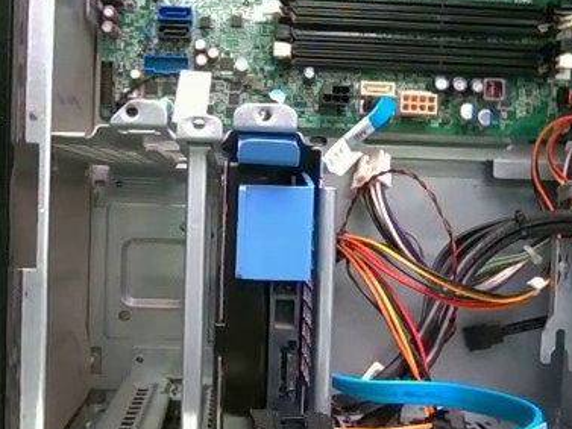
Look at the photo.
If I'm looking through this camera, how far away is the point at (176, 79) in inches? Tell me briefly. The depth of the point at (176, 79) is 11.9 in.
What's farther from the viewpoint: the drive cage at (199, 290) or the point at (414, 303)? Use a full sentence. Of the drive cage at (199, 290) and the point at (414, 303), the one farther from the camera is the point at (414, 303).
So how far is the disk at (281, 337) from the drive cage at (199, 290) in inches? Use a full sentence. The distance separating the disk at (281, 337) and the drive cage at (199, 290) is roughly 1.1 in.
